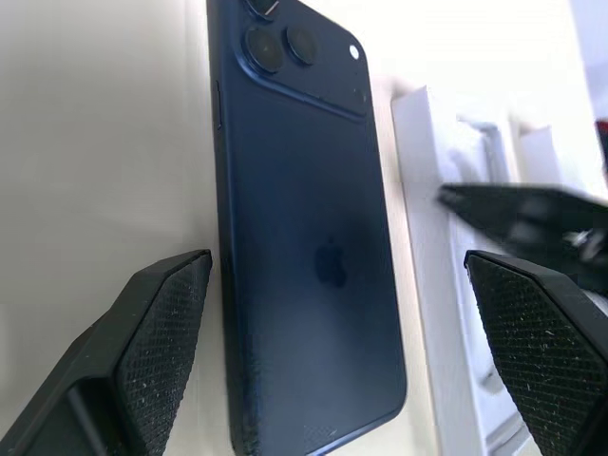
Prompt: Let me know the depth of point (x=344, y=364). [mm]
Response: 120 mm.

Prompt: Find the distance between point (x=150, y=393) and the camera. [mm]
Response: 65 mm.

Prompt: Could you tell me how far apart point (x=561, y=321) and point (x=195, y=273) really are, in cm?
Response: 7.4 cm.

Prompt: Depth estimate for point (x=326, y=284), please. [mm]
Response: 120 mm.

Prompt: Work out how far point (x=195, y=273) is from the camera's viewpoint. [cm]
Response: 8.6 cm.

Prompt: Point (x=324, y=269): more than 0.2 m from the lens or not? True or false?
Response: False.

